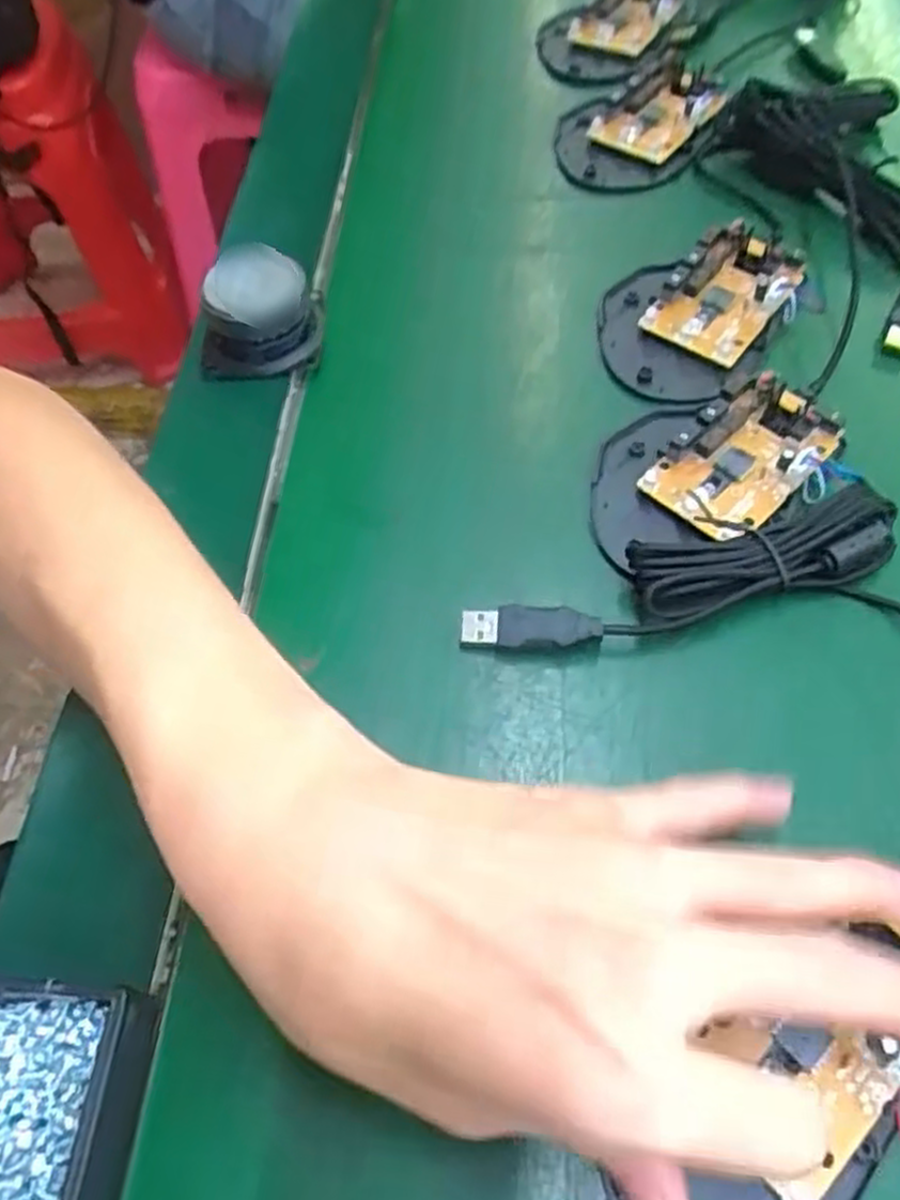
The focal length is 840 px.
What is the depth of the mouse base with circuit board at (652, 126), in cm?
42.4
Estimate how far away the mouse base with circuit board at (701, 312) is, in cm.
35.4
